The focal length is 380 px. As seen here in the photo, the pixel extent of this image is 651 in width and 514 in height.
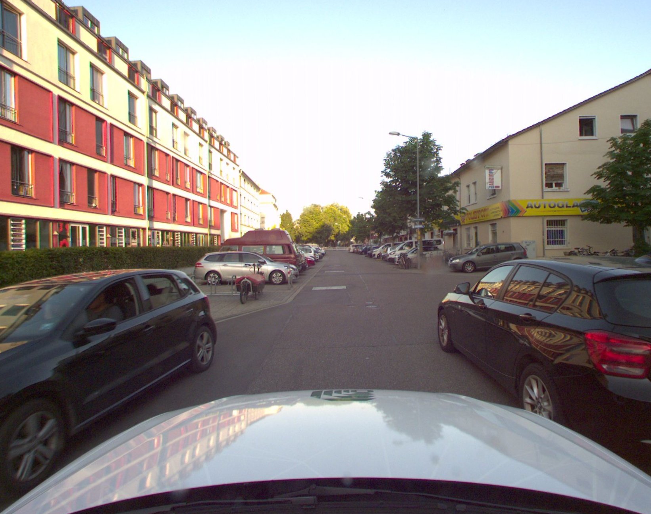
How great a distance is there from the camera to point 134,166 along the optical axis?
3005 cm

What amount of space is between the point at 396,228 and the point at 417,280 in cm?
2668

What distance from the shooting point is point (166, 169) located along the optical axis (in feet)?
117

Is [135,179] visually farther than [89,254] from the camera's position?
Yes

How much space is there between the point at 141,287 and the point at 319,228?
7032 centimetres

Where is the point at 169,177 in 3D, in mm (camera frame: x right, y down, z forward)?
(-14405, -7279, 35914)

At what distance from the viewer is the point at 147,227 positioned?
31.6m

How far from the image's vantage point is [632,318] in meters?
2.33

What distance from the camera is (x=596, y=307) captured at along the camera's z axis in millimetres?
2535

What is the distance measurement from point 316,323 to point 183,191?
35.2m

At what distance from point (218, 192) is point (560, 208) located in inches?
1561

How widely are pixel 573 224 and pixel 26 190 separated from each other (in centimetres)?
3091

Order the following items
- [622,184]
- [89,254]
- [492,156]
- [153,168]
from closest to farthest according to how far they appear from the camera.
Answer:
[89,254], [622,184], [492,156], [153,168]

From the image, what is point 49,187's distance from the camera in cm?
2135

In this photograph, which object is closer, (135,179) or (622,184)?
(622,184)

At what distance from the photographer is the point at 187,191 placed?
40.1m

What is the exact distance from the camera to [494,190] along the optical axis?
88.5 feet

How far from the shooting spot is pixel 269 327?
768cm

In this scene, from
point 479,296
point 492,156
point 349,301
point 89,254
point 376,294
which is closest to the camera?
point 479,296

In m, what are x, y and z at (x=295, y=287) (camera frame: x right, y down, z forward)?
(-1.17, 1.19, 15.31)

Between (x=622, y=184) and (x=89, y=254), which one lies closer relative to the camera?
(x=89, y=254)

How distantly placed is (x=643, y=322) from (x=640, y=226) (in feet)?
72.5

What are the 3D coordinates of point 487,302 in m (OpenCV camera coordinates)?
(1.69, 0.47, 3.98)
